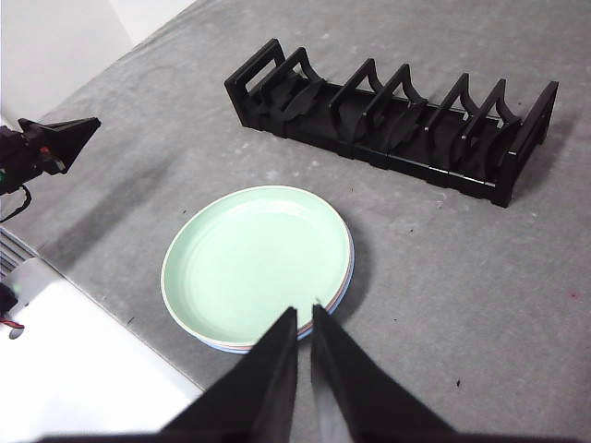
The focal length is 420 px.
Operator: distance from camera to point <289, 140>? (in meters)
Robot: 0.60 m
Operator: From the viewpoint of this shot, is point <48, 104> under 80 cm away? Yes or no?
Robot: No
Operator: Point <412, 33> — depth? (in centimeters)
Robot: 69 cm
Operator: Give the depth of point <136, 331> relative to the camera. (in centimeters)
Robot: 46 cm
